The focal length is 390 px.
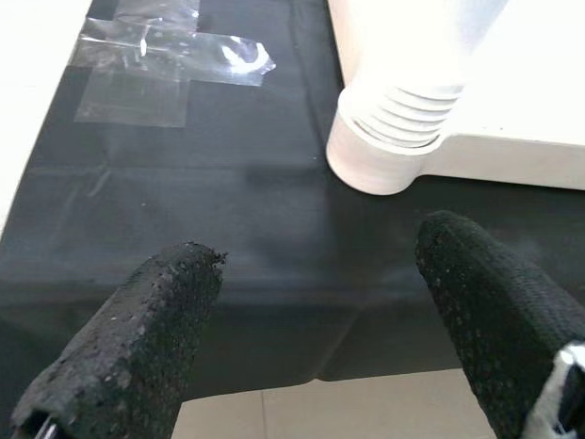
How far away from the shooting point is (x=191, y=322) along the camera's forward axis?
8.2cm

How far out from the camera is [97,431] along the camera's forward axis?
0.175ft

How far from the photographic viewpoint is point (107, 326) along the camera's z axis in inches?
2.44

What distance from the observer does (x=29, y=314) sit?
0.146 m

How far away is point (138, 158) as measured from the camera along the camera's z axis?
7.79 inches

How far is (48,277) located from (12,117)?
102mm

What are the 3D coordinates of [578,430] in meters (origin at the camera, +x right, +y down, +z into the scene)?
(0.041, 0.030, 0.054)

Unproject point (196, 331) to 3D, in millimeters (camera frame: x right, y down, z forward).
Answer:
(-21, 25, 85)

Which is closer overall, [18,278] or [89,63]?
[18,278]

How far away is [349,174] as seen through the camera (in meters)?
0.203

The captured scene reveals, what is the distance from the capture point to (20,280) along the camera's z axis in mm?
150

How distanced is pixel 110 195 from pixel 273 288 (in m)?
0.089

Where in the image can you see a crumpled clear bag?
[152, 66]

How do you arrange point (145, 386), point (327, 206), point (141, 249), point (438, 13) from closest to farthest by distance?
point (145, 386)
point (438, 13)
point (141, 249)
point (327, 206)

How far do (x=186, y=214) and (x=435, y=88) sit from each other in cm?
12.3

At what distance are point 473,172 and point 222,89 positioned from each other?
16.2 centimetres

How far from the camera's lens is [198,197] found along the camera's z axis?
0.190 meters

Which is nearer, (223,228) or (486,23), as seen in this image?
(486,23)
